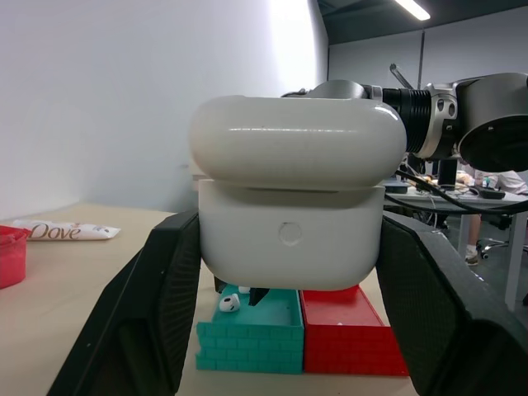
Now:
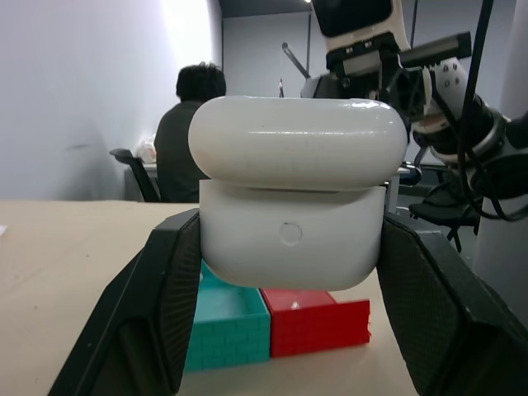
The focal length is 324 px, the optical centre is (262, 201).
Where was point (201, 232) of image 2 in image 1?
on the gripper
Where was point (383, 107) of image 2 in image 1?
on the gripper
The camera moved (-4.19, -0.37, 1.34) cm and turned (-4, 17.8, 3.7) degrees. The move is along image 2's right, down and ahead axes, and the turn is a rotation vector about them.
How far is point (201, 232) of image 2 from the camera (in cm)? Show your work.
Match in image 1: it moves with the camera, so can't triangulate
Depth by eye ~ 9.4 cm
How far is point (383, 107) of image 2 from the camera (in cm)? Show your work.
Match in image 1: it moves with the camera, so can't triangulate
Depth by eye ~ 8.2 cm
